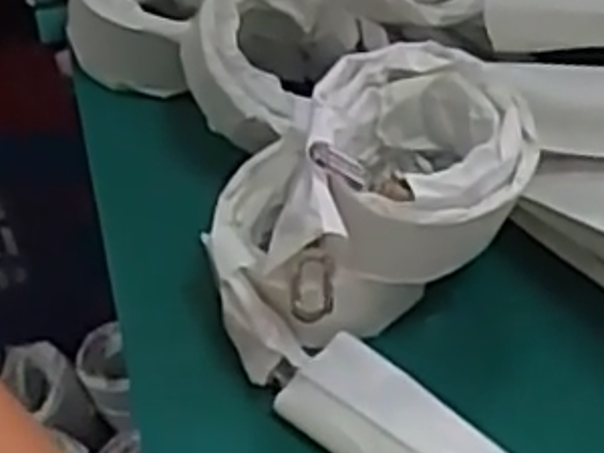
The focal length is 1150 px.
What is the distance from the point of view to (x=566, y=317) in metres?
0.530

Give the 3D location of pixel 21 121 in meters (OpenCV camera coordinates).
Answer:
(-0.266, -0.100, 1.098)

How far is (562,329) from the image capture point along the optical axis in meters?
0.527

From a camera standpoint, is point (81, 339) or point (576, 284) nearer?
point (576, 284)

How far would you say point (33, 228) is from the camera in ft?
3.942

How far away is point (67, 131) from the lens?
1.084m

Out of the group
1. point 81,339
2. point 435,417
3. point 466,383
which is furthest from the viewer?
point 81,339

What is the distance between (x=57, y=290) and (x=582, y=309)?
2.731 feet

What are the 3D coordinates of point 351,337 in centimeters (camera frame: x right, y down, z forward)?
(2.2, 4.8, 50.0)

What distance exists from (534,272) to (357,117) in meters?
0.124

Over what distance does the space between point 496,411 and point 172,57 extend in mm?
251

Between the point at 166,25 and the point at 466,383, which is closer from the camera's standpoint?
the point at 466,383

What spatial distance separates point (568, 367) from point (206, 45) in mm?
227

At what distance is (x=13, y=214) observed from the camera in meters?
1.181

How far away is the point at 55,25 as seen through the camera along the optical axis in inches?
28.27

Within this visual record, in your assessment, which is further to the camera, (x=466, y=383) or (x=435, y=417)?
(x=466, y=383)

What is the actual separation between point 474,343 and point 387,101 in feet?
0.398

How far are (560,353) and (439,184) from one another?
0.123 meters

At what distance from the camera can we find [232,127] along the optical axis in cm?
55.8

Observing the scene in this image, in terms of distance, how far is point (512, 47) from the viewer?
0.536 metres

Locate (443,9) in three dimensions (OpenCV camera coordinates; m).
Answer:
(0.068, -0.104, 0.544)

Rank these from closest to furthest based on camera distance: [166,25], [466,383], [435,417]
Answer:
[435,417]
[466,383]
[166,25]

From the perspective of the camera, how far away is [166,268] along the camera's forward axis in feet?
1.865
